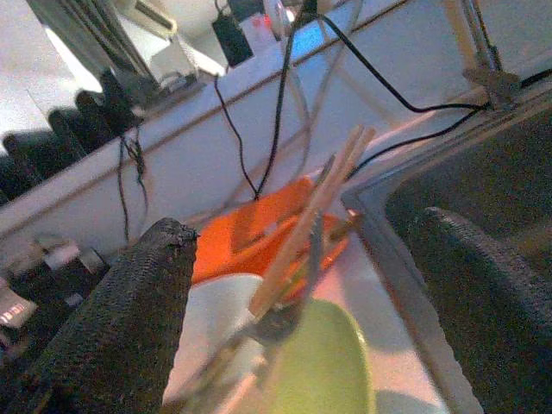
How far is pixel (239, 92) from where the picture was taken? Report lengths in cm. 51.4 centimeters.
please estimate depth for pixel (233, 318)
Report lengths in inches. 8.6 inches.
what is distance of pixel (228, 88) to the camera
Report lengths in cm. 51.3 centimeters.
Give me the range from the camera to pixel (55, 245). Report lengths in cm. 61.4 centimeters.
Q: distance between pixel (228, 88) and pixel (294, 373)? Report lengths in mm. 415 millimeters.
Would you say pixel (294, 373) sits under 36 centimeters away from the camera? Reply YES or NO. YES.
